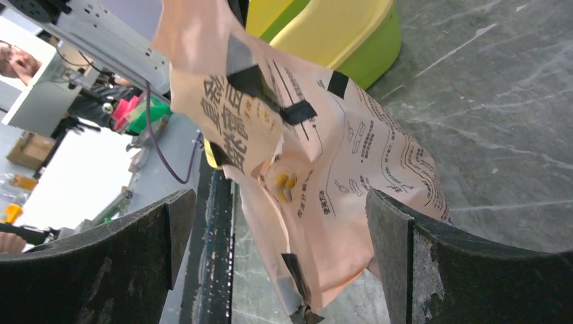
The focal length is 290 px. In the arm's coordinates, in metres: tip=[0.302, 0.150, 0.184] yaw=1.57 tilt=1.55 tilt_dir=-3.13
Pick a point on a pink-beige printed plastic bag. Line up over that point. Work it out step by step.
Pink-beige printed plastic bag: pixel (313, 145)
Spot straight below the gripper: (339, 232)
Error right in the picture ≈ 0.007 m (measured parallel to the ground, though from here the point appears left of the landing spot)
Error up in the picture ≈ 0.047 m
Picture right, in the arm's axes = (cos(yaw), sin(yaw)) = (cos(1.57), sin(1.57)) = (0.001, 1.000)
Picture up, in the arm's axes = (-sin(yaw), cos(yaw)) = (-1.000, 0.001)
Move = error right × picture right + error up × picture up = 0.007 × (0.001, 1.000) + 0.047 × (-1.000, 0.001) = (-0.047, 0.007) m
New position = tip + move = (0.302, 0.150) + (-0.047, 0.007) = (0.255, 0.157) m
Distance to move = √((-0.047)² + 0.007²) = 0.048 m
Lined up before moving (within 0.02 m)? 0.048 ≥ 0.02, so no
